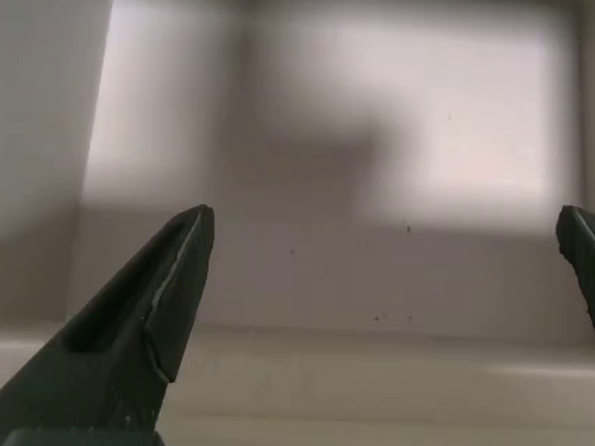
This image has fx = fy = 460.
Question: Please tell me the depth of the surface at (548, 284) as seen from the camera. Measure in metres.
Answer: 0.285 metres

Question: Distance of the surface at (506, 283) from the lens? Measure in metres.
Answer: 0.289 metres

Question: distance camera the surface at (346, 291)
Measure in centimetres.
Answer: 29.4 centimetres

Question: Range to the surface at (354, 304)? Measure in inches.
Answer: 11.5 inches

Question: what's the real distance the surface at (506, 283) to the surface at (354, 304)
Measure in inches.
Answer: 4.0 inches

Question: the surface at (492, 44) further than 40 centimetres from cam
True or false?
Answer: false

